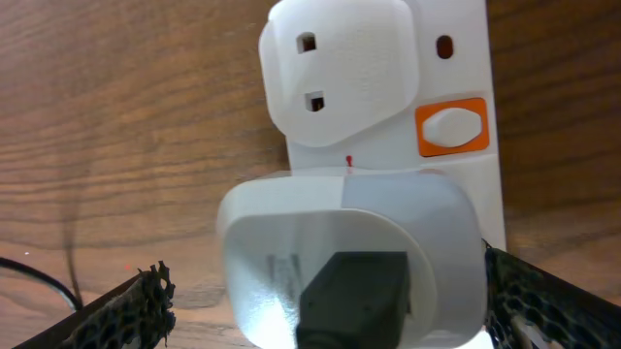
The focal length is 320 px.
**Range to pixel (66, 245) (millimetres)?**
190 millimetres

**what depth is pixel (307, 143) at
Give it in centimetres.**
10.6 centimetres

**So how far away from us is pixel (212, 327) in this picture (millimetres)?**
165 millimetres

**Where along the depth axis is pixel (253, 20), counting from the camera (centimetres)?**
13.5 centimetres

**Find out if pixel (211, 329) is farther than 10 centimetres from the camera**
yes

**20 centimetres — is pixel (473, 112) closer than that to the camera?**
yes

